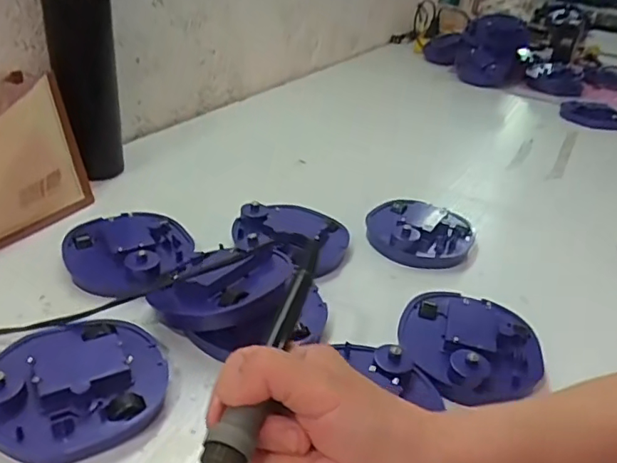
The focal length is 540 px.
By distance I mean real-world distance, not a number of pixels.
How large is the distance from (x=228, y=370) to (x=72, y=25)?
41.7cm

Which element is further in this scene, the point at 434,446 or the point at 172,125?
the point at 172,125

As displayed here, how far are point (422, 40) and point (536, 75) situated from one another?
28.2 centimetres

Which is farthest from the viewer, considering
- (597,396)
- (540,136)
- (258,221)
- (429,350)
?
(540,136)

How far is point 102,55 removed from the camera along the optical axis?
55.6 centimetres

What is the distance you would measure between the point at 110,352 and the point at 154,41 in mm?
472

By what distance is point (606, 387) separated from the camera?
0.312 metres

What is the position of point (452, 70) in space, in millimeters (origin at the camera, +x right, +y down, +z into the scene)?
(313, -351, 1178)

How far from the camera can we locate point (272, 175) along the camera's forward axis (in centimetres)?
92.6

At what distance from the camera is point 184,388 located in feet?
1.202

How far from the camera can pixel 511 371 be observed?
38.8cm

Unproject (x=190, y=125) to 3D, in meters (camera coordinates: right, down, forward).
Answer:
(-0.175, -0.157, 0.806)

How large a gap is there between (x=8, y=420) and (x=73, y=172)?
29.4 cm

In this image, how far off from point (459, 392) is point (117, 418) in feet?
0.731

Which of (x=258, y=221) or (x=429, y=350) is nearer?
(x=429, y=350)

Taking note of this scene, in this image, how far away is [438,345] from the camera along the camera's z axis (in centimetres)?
40.4

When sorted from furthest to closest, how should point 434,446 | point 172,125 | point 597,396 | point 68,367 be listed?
point 172,125 > point 68,367 > point 597,396 > point 434,446

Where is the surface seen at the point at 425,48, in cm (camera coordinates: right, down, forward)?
(27.4, -42.8, 126.6)

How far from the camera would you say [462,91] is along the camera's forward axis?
1060 mm

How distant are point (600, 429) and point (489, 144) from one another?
2.501 feet

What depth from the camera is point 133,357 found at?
354 mm

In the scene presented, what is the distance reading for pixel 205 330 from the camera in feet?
1.248

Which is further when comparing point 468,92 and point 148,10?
point 468,92
